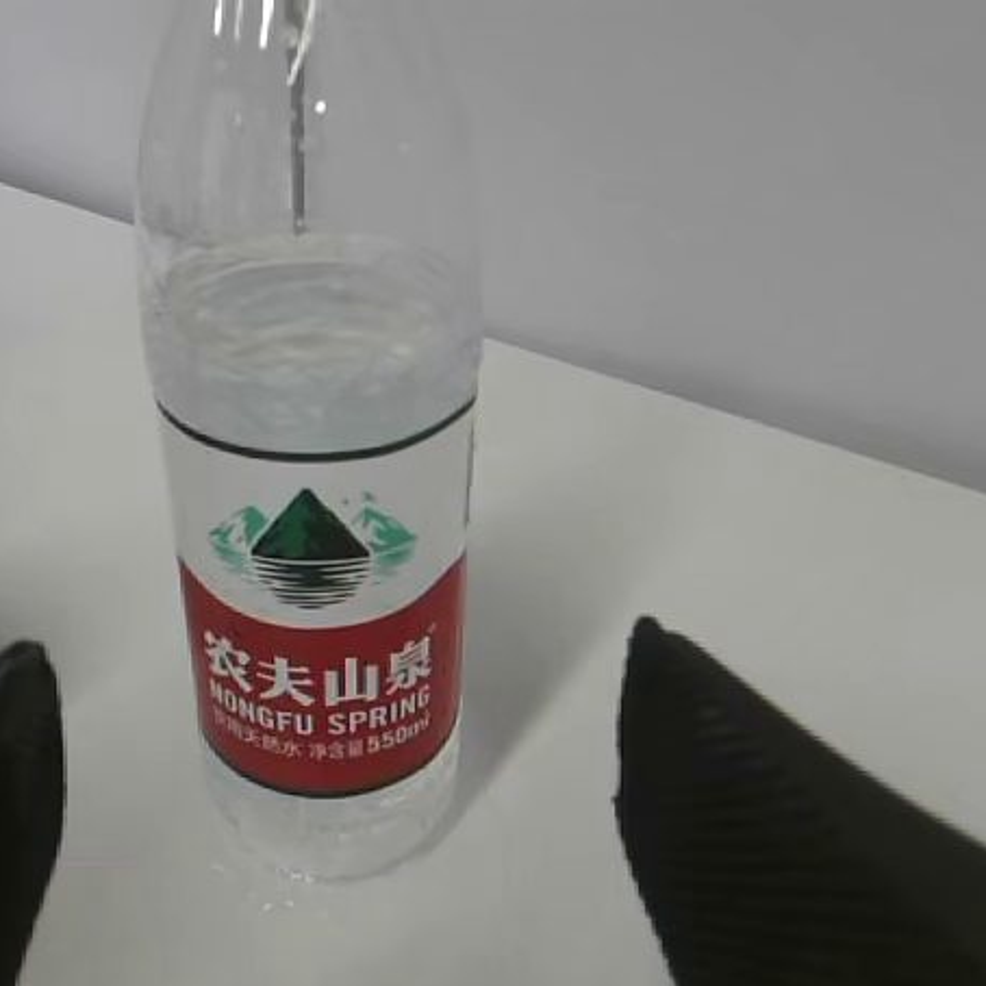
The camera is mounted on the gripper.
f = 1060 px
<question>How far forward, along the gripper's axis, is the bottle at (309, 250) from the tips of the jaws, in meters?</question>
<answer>0.076 meters.</answer>
